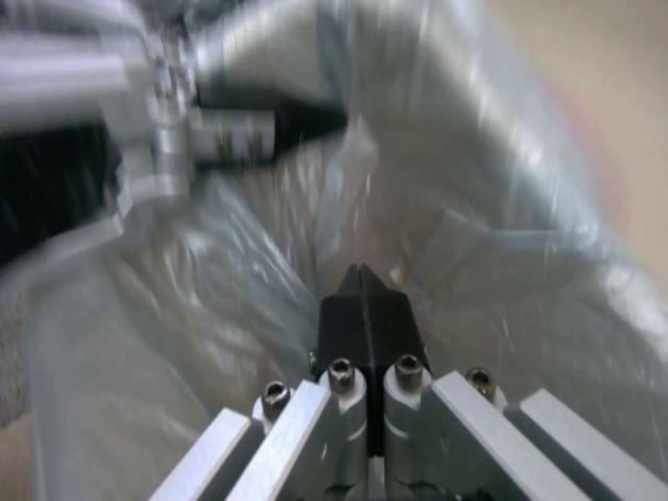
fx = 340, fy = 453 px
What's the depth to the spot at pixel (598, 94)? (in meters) It's about 0.242 m away.
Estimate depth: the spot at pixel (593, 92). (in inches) I'd estimate 9.6 in.
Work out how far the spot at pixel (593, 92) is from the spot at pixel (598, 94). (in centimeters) 0.3 cm
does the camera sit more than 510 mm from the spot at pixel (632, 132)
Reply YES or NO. NO
